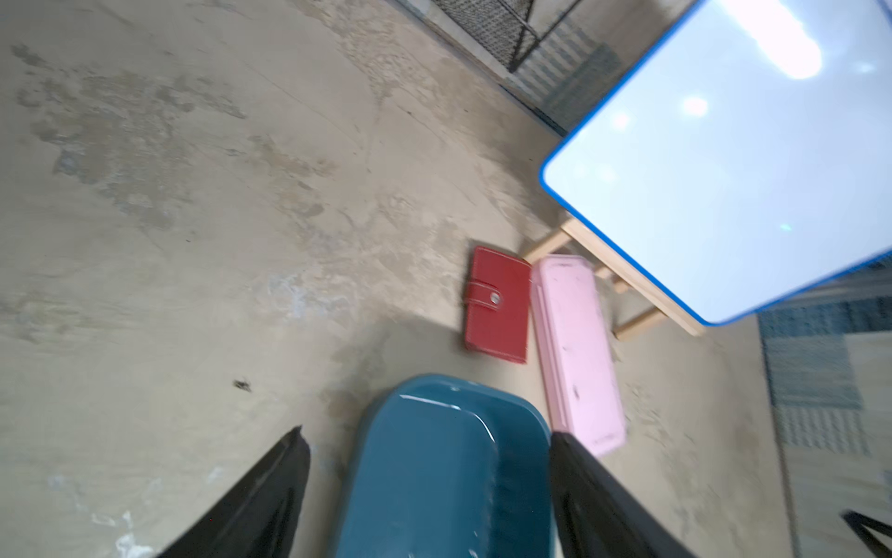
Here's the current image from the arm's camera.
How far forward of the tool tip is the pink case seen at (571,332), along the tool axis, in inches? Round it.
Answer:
8
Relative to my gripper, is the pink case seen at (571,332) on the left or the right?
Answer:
right
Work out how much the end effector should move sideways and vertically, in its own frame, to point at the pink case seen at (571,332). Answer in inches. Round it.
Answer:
right: 6 / down: 5
